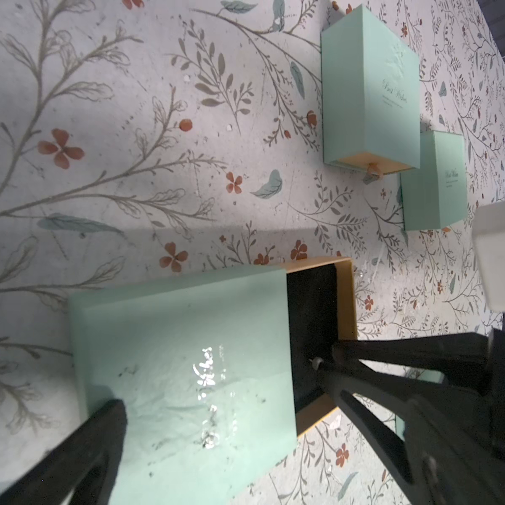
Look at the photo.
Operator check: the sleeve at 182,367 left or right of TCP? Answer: left
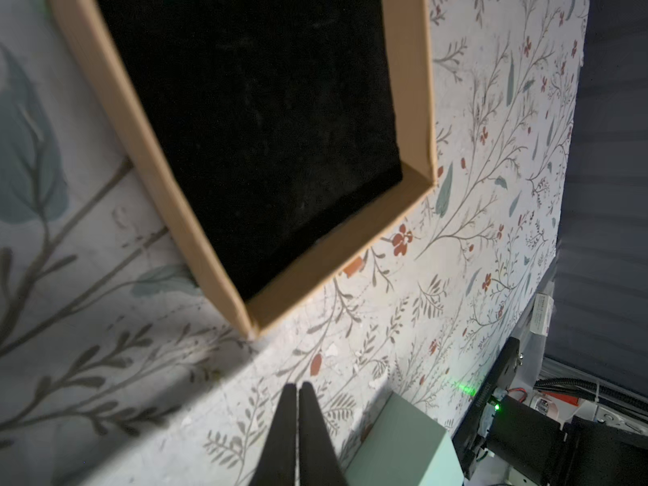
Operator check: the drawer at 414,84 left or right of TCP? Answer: right
